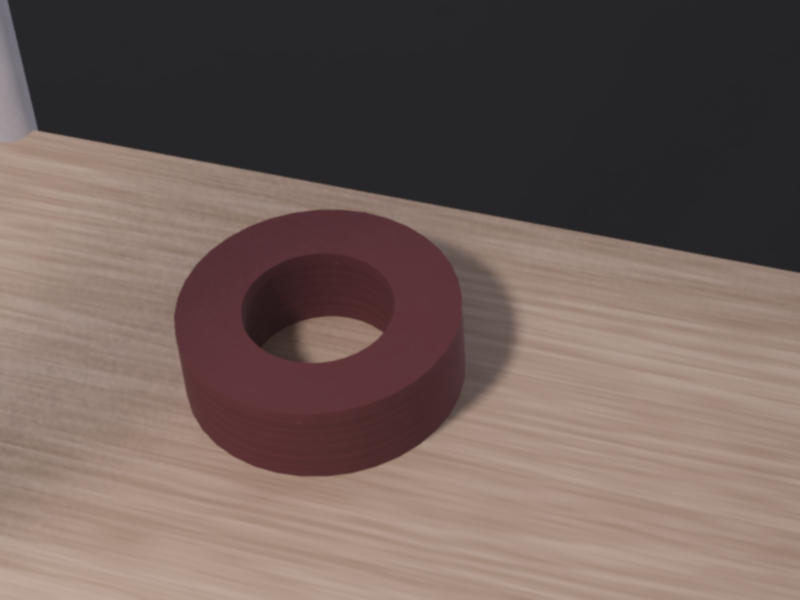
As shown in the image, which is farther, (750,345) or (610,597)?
(750,345)

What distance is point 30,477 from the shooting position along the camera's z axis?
0.435 meters

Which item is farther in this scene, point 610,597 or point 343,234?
point 343,234

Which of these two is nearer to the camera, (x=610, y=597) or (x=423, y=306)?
(x=610, y=597)

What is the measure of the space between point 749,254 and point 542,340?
0.483 metres

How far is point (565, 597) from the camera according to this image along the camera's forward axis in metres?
0.405

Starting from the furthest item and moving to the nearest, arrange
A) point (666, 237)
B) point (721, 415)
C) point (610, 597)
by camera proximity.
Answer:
point (666, 237) > point (721, 415) > point (610, 597)

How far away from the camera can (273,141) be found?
99.4cm

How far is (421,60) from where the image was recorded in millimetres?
1030

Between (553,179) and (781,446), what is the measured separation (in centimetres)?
54.1

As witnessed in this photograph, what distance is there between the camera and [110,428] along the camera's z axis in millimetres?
443

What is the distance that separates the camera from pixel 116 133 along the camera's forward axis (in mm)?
1005

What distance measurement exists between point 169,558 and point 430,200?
1.811ft

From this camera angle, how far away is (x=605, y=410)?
43.8 centimetres

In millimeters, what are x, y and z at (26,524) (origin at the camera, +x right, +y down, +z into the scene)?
(-75, 45, 426)

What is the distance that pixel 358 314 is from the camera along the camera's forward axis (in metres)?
0.460

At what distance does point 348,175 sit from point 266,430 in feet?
1.827

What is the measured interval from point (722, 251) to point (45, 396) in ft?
1.710

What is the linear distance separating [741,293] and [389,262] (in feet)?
0.256

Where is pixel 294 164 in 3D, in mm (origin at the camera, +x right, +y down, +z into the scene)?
(-49, -63, 981)

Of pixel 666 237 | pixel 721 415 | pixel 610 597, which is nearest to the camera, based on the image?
pixel 610 597

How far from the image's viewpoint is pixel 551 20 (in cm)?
104.7

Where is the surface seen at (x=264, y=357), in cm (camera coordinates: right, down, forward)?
(-2.7, 1.2, 42.9)
